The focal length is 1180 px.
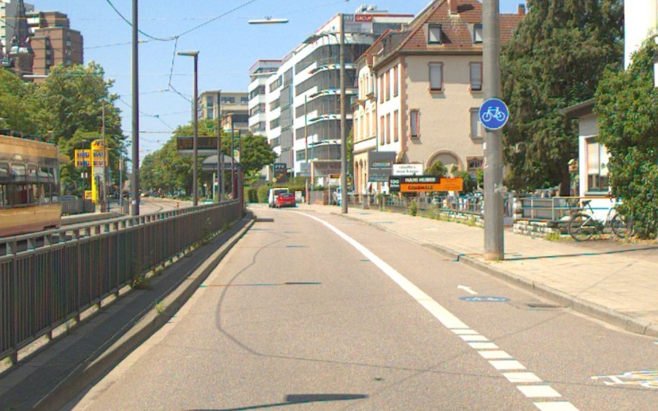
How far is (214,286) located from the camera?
1889cm

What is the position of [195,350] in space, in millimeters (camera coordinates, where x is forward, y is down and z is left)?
(10999, 1290, 1237)

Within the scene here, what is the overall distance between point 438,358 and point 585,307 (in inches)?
214

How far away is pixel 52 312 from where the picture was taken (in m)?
10.6

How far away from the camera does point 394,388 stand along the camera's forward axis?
28.6ft

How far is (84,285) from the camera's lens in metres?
12.3

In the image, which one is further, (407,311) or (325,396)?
(407,311)

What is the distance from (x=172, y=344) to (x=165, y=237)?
31.2 feet

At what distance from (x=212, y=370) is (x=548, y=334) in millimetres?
4125

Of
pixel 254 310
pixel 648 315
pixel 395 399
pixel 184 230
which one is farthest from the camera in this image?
pixel 184 230

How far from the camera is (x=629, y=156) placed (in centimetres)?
2872

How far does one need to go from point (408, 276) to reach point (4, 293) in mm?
13105

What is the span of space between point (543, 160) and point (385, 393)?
4091 centimetres

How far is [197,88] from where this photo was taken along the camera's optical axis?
30066 mm

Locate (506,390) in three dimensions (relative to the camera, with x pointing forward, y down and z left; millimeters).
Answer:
(8626, 1292, -1298)

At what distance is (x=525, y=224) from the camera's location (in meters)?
33.9

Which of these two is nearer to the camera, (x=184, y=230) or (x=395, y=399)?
(x=395, y=399)

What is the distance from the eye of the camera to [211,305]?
51.3 feet

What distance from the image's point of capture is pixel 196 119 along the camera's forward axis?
30.0 m

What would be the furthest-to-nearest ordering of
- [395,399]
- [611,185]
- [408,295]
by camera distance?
1. [611,185]
2. [408,295]
3. [395,399]

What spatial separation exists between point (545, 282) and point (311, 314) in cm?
543

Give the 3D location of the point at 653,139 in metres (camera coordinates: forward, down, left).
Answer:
(27.95, -1.50, -7.73)
